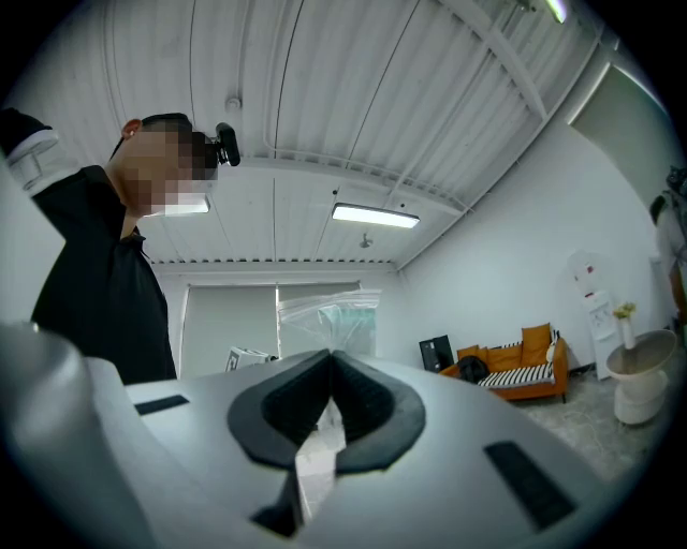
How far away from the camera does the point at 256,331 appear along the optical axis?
2.54 meters

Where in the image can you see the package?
(327, 318)

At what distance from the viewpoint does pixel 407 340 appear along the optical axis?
3.08m

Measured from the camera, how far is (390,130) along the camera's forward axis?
1.20m

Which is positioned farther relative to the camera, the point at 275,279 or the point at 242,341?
the point at 275,279

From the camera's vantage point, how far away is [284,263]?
2987 mm

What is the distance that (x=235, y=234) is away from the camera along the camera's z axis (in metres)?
2.11

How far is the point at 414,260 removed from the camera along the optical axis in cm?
331.2

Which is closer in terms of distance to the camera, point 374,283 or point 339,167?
point 339,167

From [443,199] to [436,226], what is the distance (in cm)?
65.1

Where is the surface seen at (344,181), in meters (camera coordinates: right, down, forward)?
(0.090, -0.938, 1.518)

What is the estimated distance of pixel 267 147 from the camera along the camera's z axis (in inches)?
46.26

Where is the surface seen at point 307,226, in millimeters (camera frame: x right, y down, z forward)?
(-400, -677, 2268)

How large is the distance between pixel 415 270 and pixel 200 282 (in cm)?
429.7

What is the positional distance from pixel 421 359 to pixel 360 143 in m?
3.86

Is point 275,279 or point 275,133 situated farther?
point 275,279

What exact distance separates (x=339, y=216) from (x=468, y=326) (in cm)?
265.2

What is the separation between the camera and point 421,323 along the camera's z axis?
10.187ft
